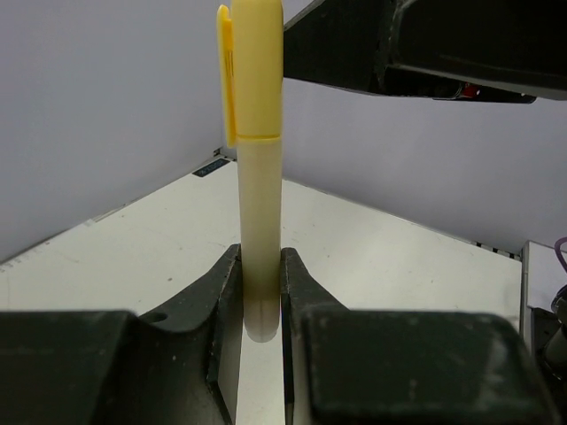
Prompt: How far does the camera sit from the spot at pixel column 516, row 179? Roughly is fine. Write numbers in words.
Response: Sixty-two centimetres

Prompt: Is the spot at pixel column 463, row 272 nearer to the point the photo was taken from than the spot at pixel column 236, row 133? Write 1 for yes and 0 for no.
Response: 0

Prompt: Say how far the spot at pixel column 463, row 272 is from the spot at pixel column 516, row 179. Roughly is fine. Write numbers in words.
Response: Twenty centimetres

Prompt: What's the camera's distance to the spot at pixel column 395, row 29? Roughly is fine. Write numbers in words.
Response: Eight centimetres

Prompt: How far from the camera would you say the spot at pixel column 262, row 152 is? Roughly is fine. Write numbers in words.
Response: Ten centimetres

Prompt: What's the z-distance of the spot at pixel column 306, row 181 from the camera? Roughly is fine. Write numbers in words.
Response: Eighty-seven centimetres

Prompt: Please verify whether the lens is less than 25 centimetres from the spot at pixel column 469, row 273. Write 1 for yes and 0 for no.
Response: 0

Prompt: How far would I have to move to get from the spot at pixel column 236, row 133 to the spot at pixel column 306, row 181 in a straight line? Roughly is fine. Write numbers in words.
Response: Seventy-seven centimetres

